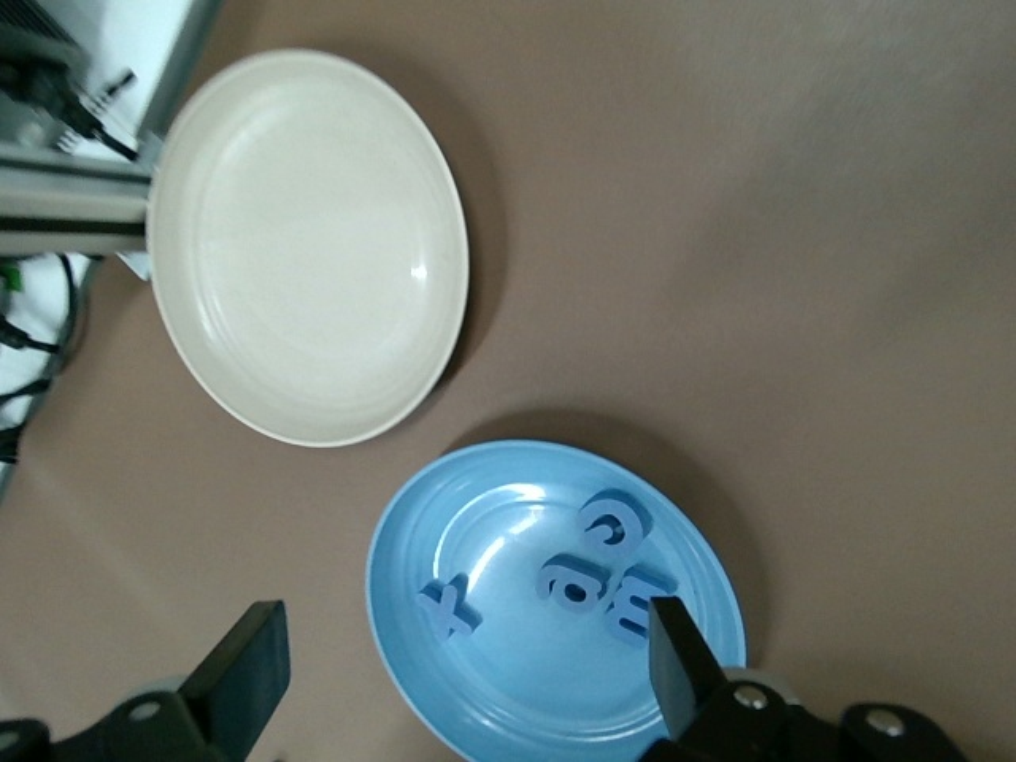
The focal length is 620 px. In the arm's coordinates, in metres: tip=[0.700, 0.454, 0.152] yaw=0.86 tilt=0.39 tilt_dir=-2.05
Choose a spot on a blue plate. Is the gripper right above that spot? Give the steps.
Blue plate: at (519, 554)
Where the gripper would land: (590, 458)
Error right in the picture ≈ -0.042 m
Error up in the picture ≈ -0.064 m
Picture right, in the arm's axes = (cos(yaw), sin(yaw)) = (cos(0.86), sin(0.86)) = (0.652, 0.758)
Picture up, in the arm's axes = (-sin(yaw), cos(yaw)) = (-0.758, 0.652)
Move = error right × picture right + error up × picture up = -0.042 × (0.652, 0.758) + (-0.064) × (-0.758, 0.652) = (0.021, -0.074) m
Target = tip + move = (0.700, 0.454) + (0.021, -0.074) = (0.721, 0.380) m
Length of the move = √(0.021² + (-0.074)²) = 0.077 m
Lined up (within 0.02 m)? 0.077 ≥ 0.02, so no
